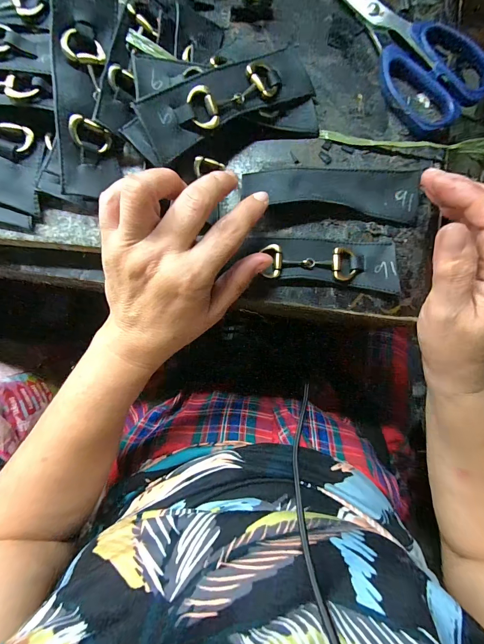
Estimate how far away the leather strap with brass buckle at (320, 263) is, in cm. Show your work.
Edges: (241, 255), (396, 263)
Actual size ≈ 11.9 cm
Size in pixels = √((396 - 241)² + (263 - 255)²) = 155 px
Focal length ≈ 300 px
Depth = focal length · actual size / size in pixels = 300 · 11.9 / 155 = 23.0 cm
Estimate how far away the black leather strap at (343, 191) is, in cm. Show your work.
Edges: (241, 194), (419, 198)
Actual size ≈ 13.7 cm
Size in pixels = √((419 - 241)² + (198 - 194)²) = 178 px
Depth = focal length · actual size / size in pixels = 300 · 13.7 / 178 = 23.1 cm
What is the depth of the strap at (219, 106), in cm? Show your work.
Edges: (144, 131), (309, 77)
Actual size ≈ 12.4 cm
Size in pixels = √((309 - 144)² + (131 - 77)²) = 174 px
Depth = focal length · actual size / size in pixels = 300 · 12.4 / 174 = 21.4 cm
